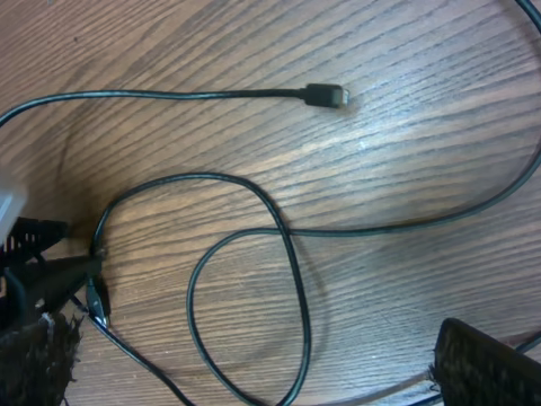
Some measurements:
Give me the range from the camera to pixel column 539, row 290. That's 7.9 inches.
Give me the range from the camera to pixel column 141, row 241. That's 11.2 inches.
Give me the range from the camera to pixel column 177, row 58. That's 10.0 inches.
Give me the range from the camera to pixel column 126, row 271. That's 11.5 inches.
Give me the range from the camera to pixel column 83, row 129. That's 11.4 inches.
Give me the range from the camera to pixel column 263, row 226. That's 9.8 inches.
Compute the depth of pixel column 405, row 171 in camera coordinates. Somewhere near 8.5 inches.
